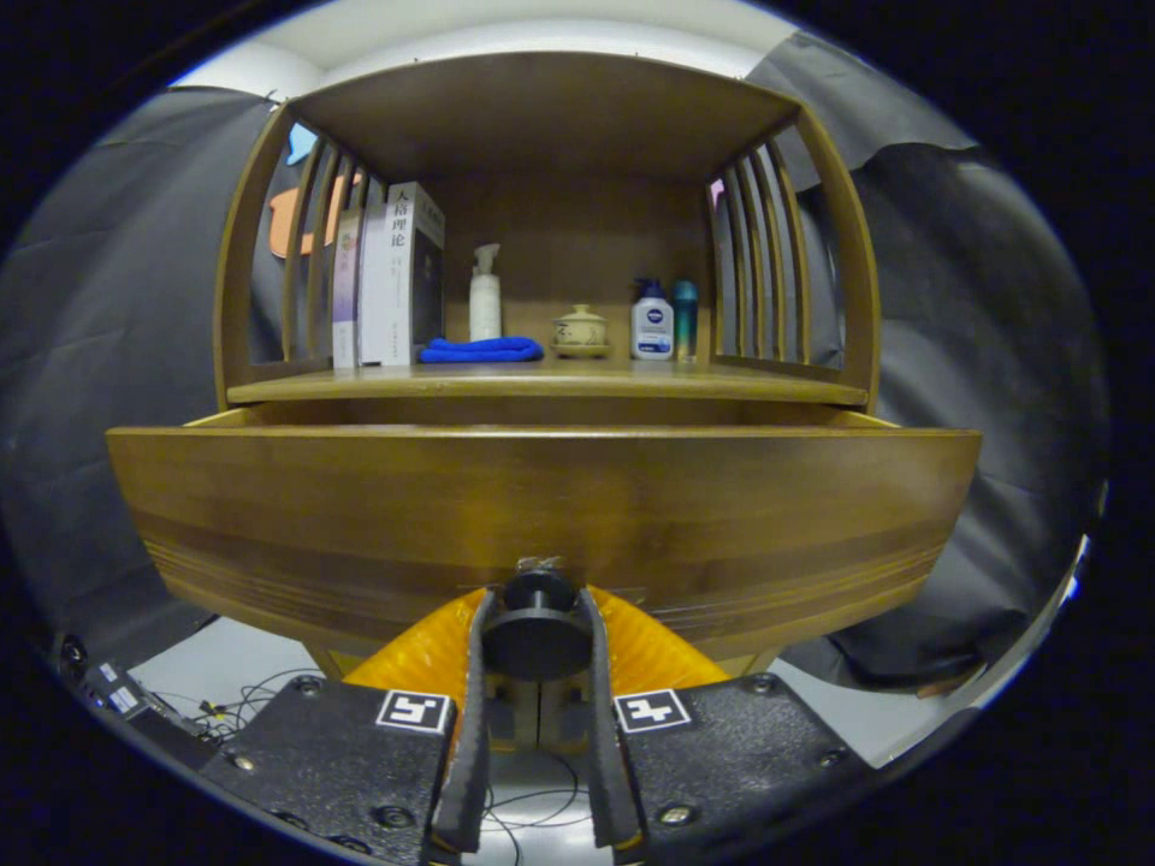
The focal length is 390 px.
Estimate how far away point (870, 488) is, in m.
0.136
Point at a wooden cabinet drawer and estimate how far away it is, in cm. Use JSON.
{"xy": [544, 504], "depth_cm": 13.5}
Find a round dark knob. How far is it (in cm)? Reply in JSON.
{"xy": [538, 636], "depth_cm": 10.0}
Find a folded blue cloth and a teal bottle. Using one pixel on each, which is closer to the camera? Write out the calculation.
Folded blue cloth: at (483, 350), depth ≈ 43.9 cm
Teal bottle: at (685, 321), depth ≈ 53.9 cm
Comparison: 43.9 < 53.9
Answer: folded blue cloth
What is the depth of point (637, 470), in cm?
13.3
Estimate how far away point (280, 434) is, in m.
0.129
